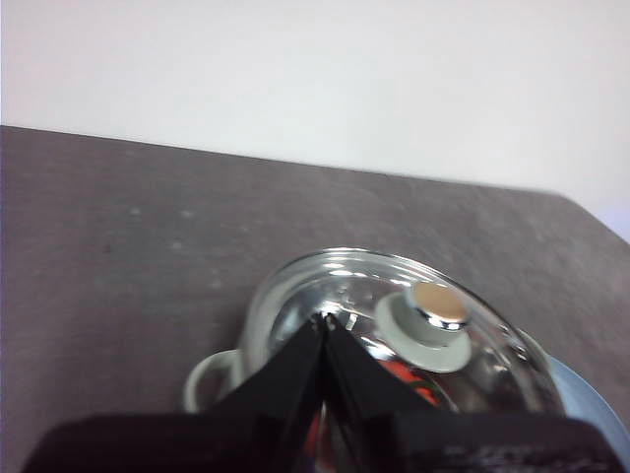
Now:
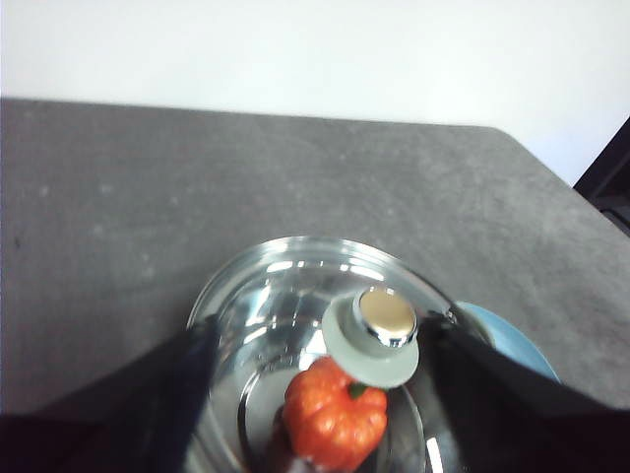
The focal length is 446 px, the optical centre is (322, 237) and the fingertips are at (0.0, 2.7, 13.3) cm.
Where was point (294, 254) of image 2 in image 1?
[351, 264]
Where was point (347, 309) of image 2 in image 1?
[402, 301]
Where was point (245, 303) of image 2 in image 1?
[301, 307]
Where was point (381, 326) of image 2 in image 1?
[433, 312]
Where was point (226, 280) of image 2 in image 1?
[287, 278]
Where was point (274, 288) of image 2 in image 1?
[330, 296]
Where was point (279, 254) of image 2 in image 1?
[336, 262]
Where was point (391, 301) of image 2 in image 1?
[443, 292]
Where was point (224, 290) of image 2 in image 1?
[282, 287]
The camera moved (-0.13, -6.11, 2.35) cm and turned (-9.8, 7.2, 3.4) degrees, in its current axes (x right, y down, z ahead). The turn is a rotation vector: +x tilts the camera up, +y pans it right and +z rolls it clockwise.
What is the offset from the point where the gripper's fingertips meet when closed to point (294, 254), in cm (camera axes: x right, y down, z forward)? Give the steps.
In image 1: (351, 264)
Lens distortion: small
Without the rotation = (351, 264) rotated by (9.8, -7.2, -3.4) degrees = (294, 187)
Disparity in y = 187 − 254 = -67 px
Pixels from centre = 187 − 237 = -50 px
Depth = (focal length × move down − pixels from centre × move ahead) / disparity = (446 × (-6.11) − (-50) × 2.35) / (-67) = (-2725.06 − (-117.5)) / (-67) = -2607.56 / (-67) = 38.9 cm
Right of the camera = (x − centre x) × depth / focal length = (294 − 322) × 38.9 / 446 = -2.4 cm
Down from the camera = (y − centre y) × depth / focal length = (254 − 237) × 38.9 / 446 = 1.5 cm
Offset = (right, down, depth) − fingertips = (-2.4, 1.5, 38.9) − (0.0, 2.7, 13.3) = (-2.4, -1.2, 25.6) cm
Would the fingertips close on that exact spot? no
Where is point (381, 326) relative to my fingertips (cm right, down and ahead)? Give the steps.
In image 1: (433, 312)
Lens distortion: small
Without the rotation = (433, 312) rotated by (9.8, -7.2, -3.4) degrees = (376, 229)
Disparity in y = 229 − 326 = -97 px
Pixels from centre = 229 − 237 = -8 px
Depth = (focal length × move down − pixels from centre × move ahead) / disparity = (446 × (-6.11) − (-8) × 2.35) / (-97) = (-2725.06 − (-18.8)) / (-97) = -2706.26 / (-97) = 27.9 cm
Right of the camera = (x − centre x) × depth / focal length = (381 − 322) × 27.9 / 446 = 3.7 cm
Down from the camera = (y − centre y) × depth / focal length = (326 − 237) × 27.9 / 446 = 5.6 cm
Offset = (right, down, depth) − fingertips = (3.7, 5.6, 27.9) − (0.0, 2.7, 13.3) = (3.7, 2.9, 14.6) cm
Would the fingertips close on that exact spot? no
